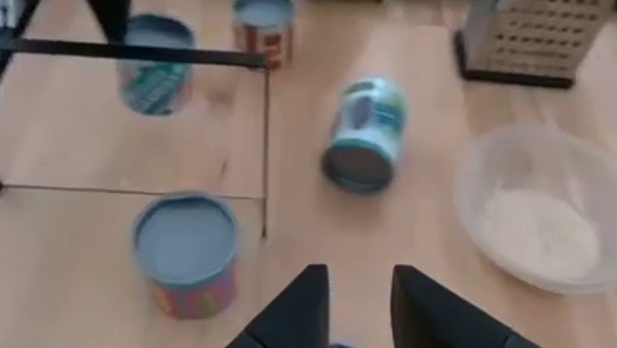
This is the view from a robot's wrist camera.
The estimated depth of the spot at pixel (255, 139) from the camera is 48.9 cm.
Comparing the spot at pixel (456, 81) and the spot at pixel (184, 231), the more distant object is the spot at pixel (456, 81).
From the camera, the spot at pixel (285, 75) is more distant than the spot at pixel (71, 301) by 21.6 cm.
Of the two, the spot at pixel (541, 328) and the spot at pixel (193, 173), the one nearest the camera is the spot at pixel (541, 328).
The direct distance between the spot at pixel (193, 173) and the spot at pixel (184, 231) works out to 15.4 cm.
The vector from the spot at pixel (285, 75) to the spot at pixel (541, 328) has a length of 34.4 cm.
